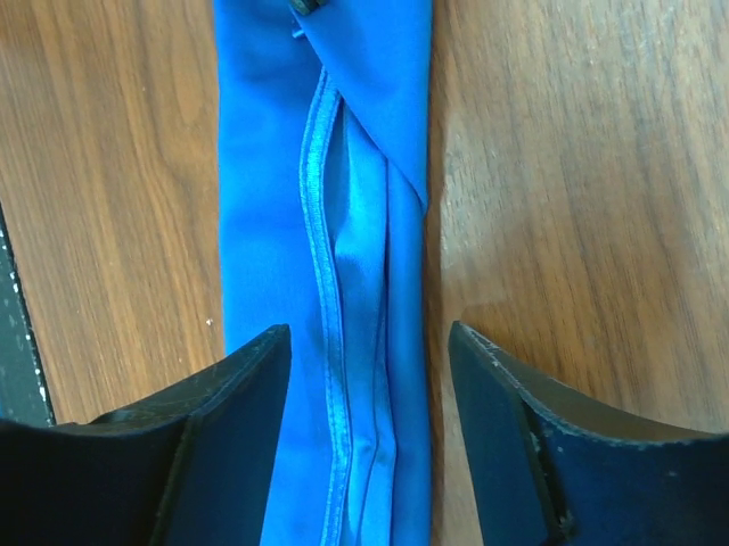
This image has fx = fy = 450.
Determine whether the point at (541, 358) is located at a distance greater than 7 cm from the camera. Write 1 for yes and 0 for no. 1
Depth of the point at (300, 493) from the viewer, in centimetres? 17 cm
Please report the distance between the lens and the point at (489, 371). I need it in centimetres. 10 cm
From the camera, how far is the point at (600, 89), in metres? 0.12 m
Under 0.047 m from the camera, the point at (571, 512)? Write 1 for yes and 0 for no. 0
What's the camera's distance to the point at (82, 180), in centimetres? 23 cm
